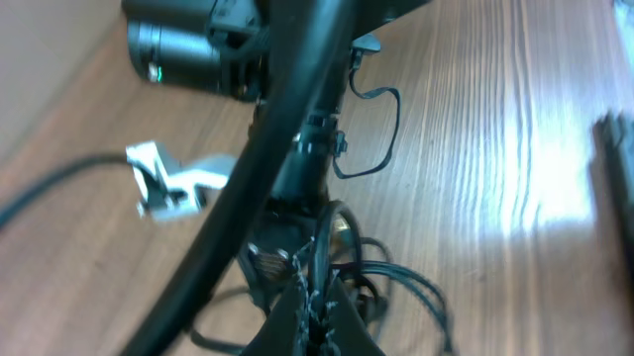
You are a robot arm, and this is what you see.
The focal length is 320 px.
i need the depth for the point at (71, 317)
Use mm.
about 320 millimeters
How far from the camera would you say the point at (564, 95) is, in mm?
about 443 millimeters
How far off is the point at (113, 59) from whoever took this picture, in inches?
about 18.9 inches
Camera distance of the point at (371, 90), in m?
about 0.448 meters
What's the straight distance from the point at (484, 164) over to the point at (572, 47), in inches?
about 10.7 inches
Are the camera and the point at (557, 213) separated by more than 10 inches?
yep
